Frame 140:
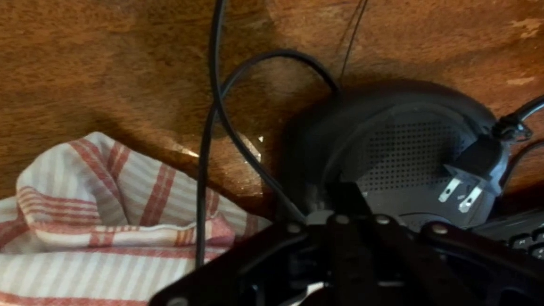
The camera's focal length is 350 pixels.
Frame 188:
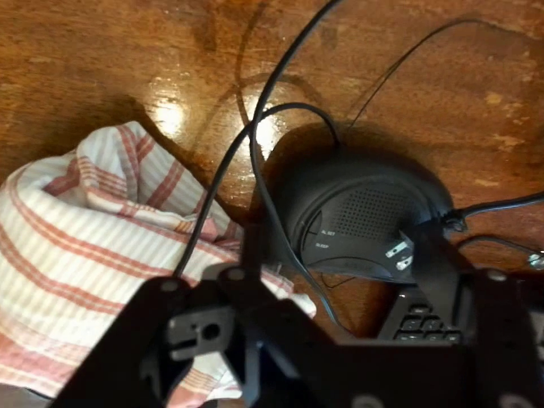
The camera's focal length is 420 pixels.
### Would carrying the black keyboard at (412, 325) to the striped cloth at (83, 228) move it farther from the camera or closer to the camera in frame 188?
closer

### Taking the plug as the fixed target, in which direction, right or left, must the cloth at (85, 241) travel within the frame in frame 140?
right

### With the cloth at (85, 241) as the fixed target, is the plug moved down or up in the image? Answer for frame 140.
down

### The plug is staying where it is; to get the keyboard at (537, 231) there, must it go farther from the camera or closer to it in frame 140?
closer

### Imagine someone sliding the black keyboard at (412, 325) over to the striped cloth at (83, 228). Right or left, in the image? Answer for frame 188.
left

